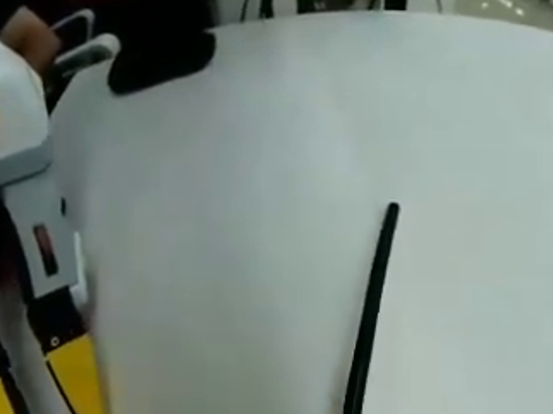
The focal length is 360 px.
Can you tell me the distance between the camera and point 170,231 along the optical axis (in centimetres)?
18.5

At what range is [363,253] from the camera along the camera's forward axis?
162mm

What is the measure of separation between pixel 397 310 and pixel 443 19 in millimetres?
344

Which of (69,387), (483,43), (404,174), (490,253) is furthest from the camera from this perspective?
(483,43)

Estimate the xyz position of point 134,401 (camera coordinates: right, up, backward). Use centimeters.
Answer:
(-6.4, -7.8, -13.1)

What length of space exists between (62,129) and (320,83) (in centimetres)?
21.9

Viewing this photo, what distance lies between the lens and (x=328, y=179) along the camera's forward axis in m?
0.193

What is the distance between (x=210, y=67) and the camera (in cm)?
29.2

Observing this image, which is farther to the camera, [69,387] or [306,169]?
[306,169]

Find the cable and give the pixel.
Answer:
(370, 311)

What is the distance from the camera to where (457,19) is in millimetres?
336

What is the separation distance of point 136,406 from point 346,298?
0.338ft

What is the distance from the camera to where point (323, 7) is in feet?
6.246

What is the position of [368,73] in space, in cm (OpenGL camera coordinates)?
(6.6, 10.5, -26.1)

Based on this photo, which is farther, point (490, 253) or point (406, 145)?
point (406, 145)

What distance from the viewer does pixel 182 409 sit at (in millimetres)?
127

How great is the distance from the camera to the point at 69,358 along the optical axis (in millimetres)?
115

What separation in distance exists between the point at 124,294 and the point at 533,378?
19.3 cm
